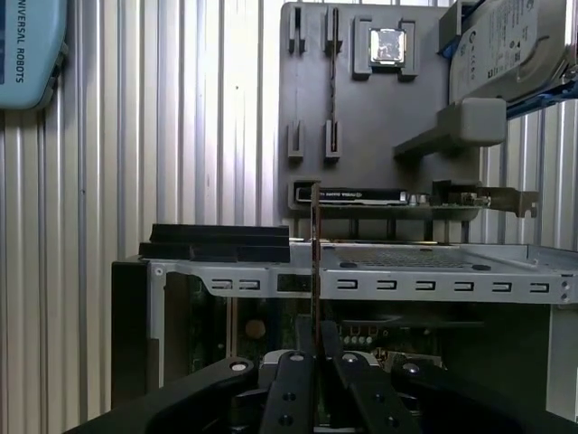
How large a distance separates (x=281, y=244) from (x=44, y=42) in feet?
0.96

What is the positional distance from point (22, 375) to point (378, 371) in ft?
1.35

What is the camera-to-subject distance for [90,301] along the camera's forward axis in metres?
0.36

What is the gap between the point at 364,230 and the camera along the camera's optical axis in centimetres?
36.8

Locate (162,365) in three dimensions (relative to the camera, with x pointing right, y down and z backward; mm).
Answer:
(-73, 83, -203)

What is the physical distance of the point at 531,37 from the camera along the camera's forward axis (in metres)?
0.25

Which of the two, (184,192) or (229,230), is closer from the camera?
(229,230)

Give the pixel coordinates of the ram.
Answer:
(315, 244)

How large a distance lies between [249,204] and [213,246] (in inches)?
5.95

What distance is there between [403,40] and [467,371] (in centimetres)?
31.3

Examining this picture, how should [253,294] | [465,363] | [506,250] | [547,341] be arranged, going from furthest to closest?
[506,250] → [465,363] → [547,341] → [253,294]

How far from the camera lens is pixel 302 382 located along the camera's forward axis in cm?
9.6

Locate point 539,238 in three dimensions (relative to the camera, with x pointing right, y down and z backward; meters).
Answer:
(0.265, 0.018, -0.375)

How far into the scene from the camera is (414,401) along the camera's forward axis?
0.10 metres

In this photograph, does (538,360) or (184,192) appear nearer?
(538,360)

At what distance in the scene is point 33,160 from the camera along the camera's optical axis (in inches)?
13.91

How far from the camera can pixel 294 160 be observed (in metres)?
0.36

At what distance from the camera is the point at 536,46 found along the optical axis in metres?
0.24
